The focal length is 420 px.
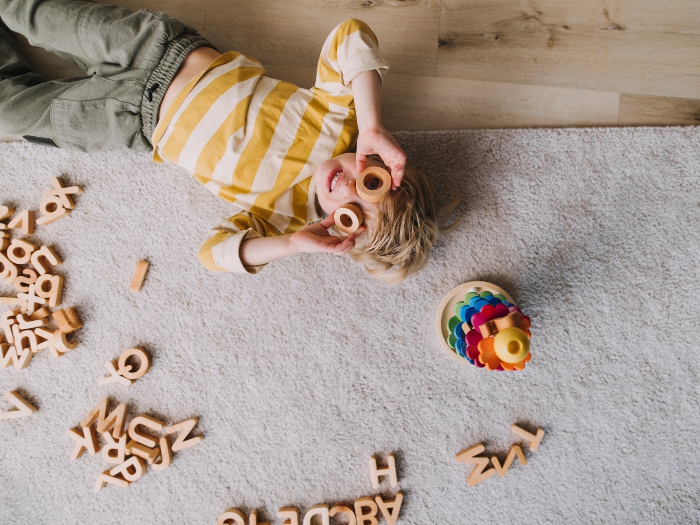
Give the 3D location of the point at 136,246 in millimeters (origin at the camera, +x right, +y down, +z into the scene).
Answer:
(-467, -36, 925)

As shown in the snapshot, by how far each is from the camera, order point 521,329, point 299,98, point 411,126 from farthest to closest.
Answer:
point 411,126 → point 299,98 → point 521,329

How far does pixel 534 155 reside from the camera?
928mm

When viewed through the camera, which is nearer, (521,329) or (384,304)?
(521,329)

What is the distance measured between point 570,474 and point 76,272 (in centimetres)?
115

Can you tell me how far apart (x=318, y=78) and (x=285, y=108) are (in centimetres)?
9

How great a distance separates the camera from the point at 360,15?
934 mm

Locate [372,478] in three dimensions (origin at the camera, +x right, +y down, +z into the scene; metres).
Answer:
(0.05, 0.45, 0.89)

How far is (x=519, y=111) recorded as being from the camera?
0.95 m

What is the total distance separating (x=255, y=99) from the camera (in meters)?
0.79

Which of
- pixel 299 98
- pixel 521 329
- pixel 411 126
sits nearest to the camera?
pixel 521 329

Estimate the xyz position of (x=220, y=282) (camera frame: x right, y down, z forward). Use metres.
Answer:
(-0.28, 0.04, 0.93)

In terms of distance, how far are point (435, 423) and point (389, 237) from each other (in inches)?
18.7

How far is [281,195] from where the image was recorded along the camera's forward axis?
80 cm

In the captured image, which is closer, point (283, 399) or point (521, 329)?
point (521, 329)

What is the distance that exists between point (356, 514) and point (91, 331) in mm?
689

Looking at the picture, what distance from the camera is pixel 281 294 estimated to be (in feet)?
3.05

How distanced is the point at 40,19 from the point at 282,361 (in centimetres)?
81

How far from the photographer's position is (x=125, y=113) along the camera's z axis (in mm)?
797

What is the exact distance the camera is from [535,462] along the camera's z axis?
0.91 metres

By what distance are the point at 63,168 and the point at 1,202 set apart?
0.15 meters

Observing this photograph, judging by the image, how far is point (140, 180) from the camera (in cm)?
93
